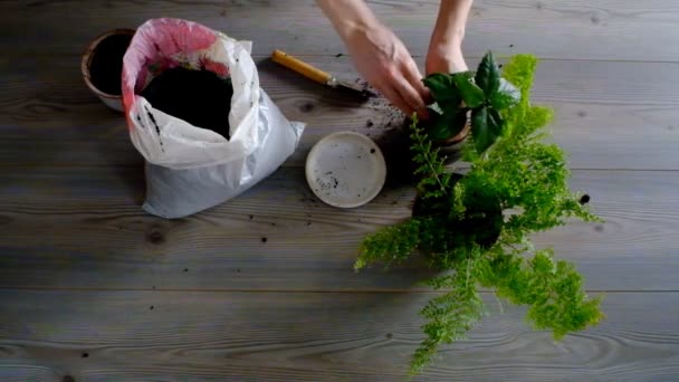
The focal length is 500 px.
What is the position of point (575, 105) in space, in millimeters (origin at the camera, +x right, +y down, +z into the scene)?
(445, -161, 945)

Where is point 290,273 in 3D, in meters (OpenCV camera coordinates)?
(-0.09, 0.14, 0.88)

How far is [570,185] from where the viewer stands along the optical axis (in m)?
0.91

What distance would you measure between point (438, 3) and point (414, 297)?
56cm

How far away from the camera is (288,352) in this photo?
862mm

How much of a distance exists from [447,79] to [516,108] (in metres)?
0.09

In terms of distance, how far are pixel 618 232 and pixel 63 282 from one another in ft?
3.24

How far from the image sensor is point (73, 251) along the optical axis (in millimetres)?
879

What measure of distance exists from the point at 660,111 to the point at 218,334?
92cm

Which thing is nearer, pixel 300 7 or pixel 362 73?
pixel 362 73

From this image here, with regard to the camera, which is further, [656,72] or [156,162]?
[656,72]

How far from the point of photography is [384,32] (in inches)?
29.1

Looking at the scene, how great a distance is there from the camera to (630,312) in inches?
34.9

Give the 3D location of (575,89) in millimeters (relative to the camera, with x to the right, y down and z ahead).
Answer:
(449, -192, 952)

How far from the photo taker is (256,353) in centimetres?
86

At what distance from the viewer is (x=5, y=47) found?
944 millimetres

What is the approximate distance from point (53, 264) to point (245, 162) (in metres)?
0.40

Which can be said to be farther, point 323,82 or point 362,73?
point 323,82

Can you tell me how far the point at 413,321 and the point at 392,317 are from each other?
4 centimetres

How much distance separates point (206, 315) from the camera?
867mm

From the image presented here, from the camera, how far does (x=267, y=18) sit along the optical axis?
962 mm
